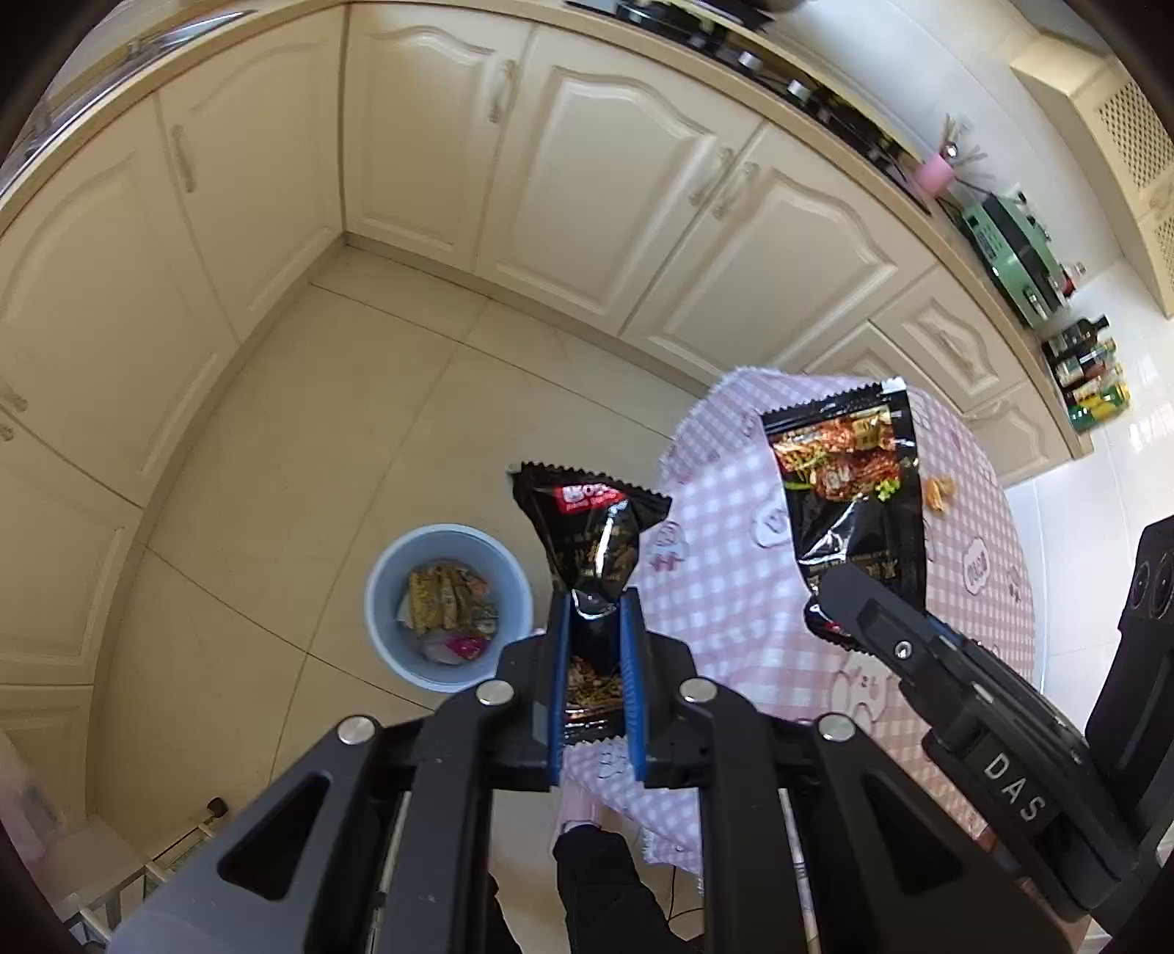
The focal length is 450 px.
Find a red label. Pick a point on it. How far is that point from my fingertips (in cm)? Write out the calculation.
Where the fingertips would meet: pixel (590, 608), depth ≈ 13.1 cm
Red label: pixel (572, 498), depth ≈ 11.9 cm
Ahead = object depth − fingertip depth = 11.9 − 13.1 = -1.2 cm
Right of the fingertips ≈ -0.5 cm
Down from the fingertips ≈ -3.3 cm
Total distance = √(ahead² + right² + down²) = √((-1.2)² + (-0.5)² + (-3.3)²) = 3.5 cm
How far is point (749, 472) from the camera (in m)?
0.361
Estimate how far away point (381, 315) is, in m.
0.986
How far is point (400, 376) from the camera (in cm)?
95.8
